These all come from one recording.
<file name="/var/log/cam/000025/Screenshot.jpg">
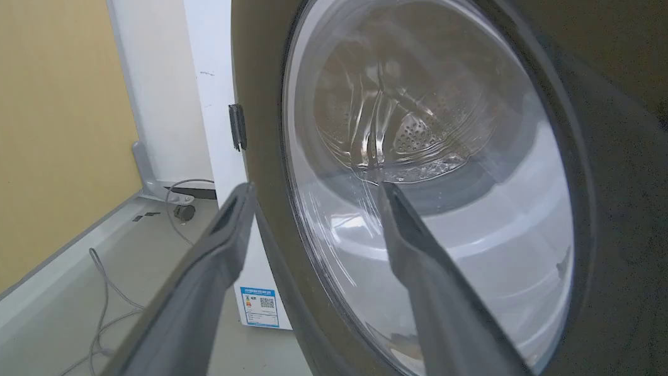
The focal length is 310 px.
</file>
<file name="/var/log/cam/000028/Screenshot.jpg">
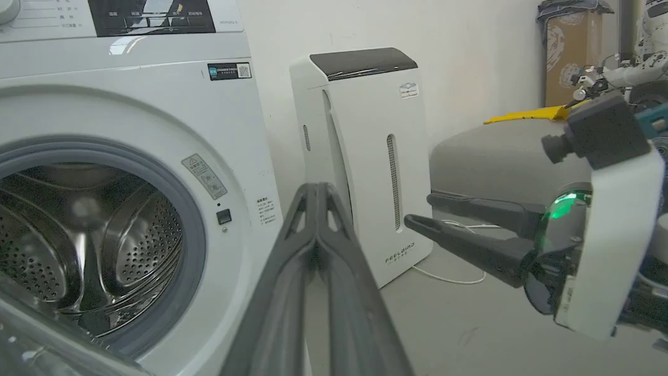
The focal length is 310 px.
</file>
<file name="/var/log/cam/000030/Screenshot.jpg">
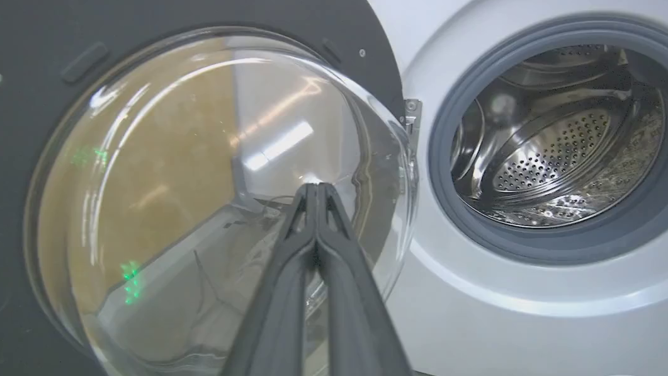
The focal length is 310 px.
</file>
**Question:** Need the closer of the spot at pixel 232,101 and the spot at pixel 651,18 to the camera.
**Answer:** spot at pixel 232,101

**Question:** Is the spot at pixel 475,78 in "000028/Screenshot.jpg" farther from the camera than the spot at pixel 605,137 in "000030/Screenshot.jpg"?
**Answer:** yes

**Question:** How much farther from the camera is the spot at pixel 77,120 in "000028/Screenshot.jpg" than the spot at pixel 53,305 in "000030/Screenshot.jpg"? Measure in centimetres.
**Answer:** 17.2

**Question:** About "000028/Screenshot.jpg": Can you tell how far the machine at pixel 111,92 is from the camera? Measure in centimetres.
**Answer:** 36.8

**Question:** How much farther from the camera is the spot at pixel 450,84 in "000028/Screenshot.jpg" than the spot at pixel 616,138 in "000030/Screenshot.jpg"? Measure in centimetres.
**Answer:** 93.1

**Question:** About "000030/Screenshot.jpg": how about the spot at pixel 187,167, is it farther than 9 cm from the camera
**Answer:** yes

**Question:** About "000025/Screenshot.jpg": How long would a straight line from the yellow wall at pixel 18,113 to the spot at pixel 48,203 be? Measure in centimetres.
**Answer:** 23.9

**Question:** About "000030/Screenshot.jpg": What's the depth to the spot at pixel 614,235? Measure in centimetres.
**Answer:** 43.2

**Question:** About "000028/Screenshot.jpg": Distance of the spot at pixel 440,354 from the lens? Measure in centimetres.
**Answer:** 77.4

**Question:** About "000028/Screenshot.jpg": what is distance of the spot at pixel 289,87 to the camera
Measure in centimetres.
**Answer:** 105.7

